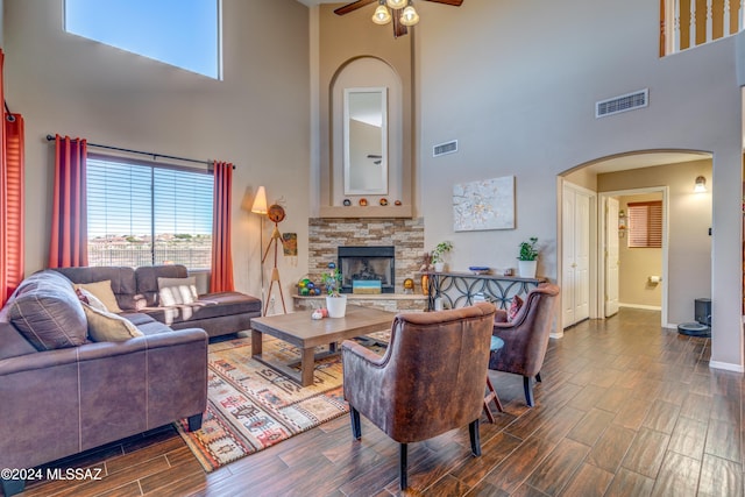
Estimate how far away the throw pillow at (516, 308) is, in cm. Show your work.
Edge pixels: (520, 296), (507, 321)
True size ~ 24.7 cm
Size in pixels = sqrt((520 - 507)**2 + (321 - 296)**2) = 28 px
Focal length ~ 340 px
Depth = focal length * true size / size in pixels = 340 * 24.7 / 28 = 299.9 cm
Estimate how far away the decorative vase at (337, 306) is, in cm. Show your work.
Edge pixels: (336, 295), (336, 318)
True size ~ 24.8 cm
Size in pixels = 318 - 295 = 23 px
Depth = focal length * true size / size in pixels = 340 * 24.8 / 23 = 366.6 cm
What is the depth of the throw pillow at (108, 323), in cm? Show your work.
Edge pixels: (85, 315), (143, 334)
True size ~ 36.8 cm
Size in pixels = sqrt((143 - 85)**2 + (334 - 315)**2) = 61 px
Depth = focal length * true size / size in pixels = 340 * 36.8 / 61 = 205.1 cm
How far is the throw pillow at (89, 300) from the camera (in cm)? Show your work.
Edge pixels: (75, 289), (106, 310)
True size ~ 31.8 cm
Size in pixels = sqrt((106 - 75)**2 + (310 - 289)**2) = 37 px
Depth = focal length * true size / size in pixels = 340 * 31.8 / 37 = 292.2 cm
